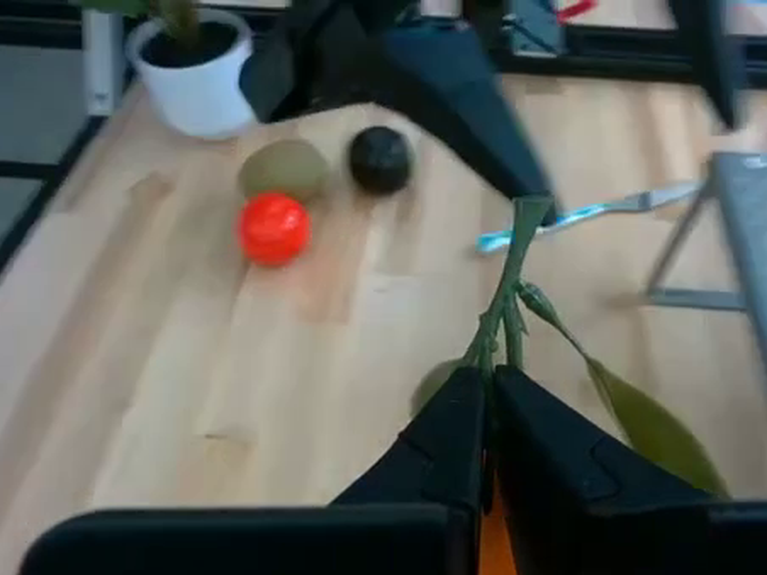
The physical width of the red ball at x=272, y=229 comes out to 5.0 centimeters.
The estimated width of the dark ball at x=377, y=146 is 5.0 centimeters.
